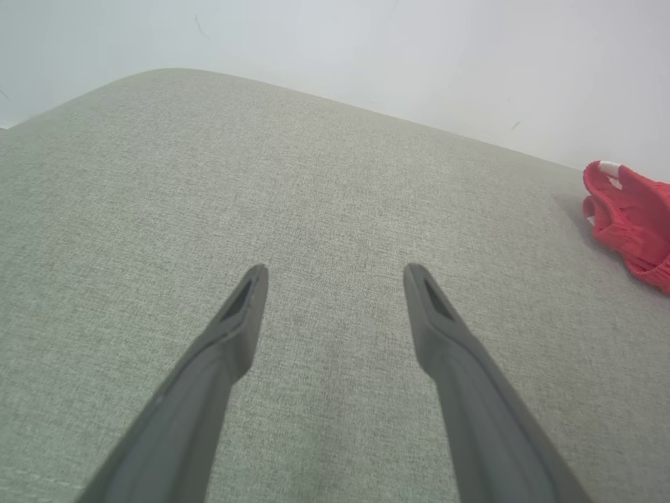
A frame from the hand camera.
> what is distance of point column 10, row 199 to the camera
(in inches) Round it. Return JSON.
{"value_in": 8}
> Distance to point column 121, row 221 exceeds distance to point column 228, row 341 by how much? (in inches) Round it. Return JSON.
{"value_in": 5}
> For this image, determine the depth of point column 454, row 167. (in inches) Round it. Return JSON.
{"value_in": 14}
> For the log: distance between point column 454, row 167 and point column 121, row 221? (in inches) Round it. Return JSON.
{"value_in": 12}
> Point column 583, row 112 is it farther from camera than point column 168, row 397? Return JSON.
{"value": true}
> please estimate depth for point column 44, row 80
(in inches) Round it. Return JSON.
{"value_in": 26}
